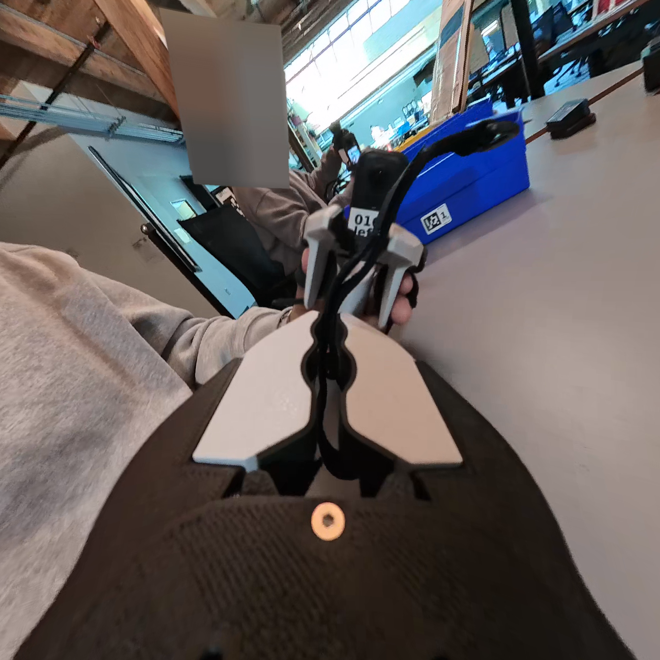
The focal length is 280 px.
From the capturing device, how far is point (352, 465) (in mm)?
75

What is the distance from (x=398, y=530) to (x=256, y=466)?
3.3 centimetres

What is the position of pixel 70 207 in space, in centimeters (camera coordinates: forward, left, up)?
(337.2, 315.4, 148.8)

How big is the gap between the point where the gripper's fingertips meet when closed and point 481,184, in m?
0.40

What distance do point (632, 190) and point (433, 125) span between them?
3.666 feet

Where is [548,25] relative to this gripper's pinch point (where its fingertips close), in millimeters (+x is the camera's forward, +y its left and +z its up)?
(3281, -2708, 3760)

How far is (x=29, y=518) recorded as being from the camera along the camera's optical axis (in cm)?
19.6

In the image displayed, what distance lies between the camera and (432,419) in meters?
0.07

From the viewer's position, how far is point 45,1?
7.984 feet

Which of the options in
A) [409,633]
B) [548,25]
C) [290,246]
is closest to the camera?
[409,633]

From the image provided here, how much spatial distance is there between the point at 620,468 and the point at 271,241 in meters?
1.07

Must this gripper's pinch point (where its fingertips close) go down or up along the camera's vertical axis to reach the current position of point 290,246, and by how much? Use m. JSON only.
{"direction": "up", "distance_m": 0.298}

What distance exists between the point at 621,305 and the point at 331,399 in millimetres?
237

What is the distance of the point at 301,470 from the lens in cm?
22.5

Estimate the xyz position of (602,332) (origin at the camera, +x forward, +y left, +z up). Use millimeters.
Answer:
(180, -177, -1)

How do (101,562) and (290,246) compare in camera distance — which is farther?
(290,246)

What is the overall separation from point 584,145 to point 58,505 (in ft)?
2.44

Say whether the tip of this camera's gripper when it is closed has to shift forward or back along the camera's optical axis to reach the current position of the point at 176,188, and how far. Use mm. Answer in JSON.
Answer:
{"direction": "forward", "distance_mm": 4297}

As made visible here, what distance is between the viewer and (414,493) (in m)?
0.06

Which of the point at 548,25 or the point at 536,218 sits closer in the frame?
the point at 536,218

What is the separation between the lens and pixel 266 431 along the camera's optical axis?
0.07 meters

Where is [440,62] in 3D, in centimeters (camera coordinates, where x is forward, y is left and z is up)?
(105.4, -42.1, 101.9)

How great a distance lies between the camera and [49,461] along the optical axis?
0.22m

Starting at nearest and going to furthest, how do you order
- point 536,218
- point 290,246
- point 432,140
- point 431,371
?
point 431,371 < point 536,218 < point 432,140 < point 290,246

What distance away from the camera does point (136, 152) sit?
3.96 metres

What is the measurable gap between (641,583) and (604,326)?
0.14m

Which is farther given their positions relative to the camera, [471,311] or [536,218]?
[536,218]
